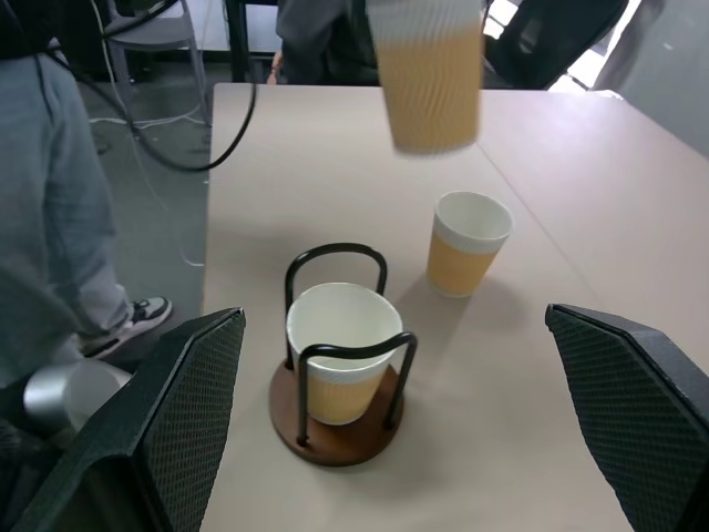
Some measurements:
the surface at (430, 18) vs the surface at (689, 406) farther ... The surface at (430, 18).
the surface at (669, 141) camera range ... 78.4 centimeters.
distance from camera to the surface at (86, 392) ... 44.8 centimeters.
farthest of the surface at (166, 378) and the surface at (454, 340) ... The surface at (454, 340).
3D dist the surface at (669, 141) to the surface at (74, 164) ... 104.5 centimeters.
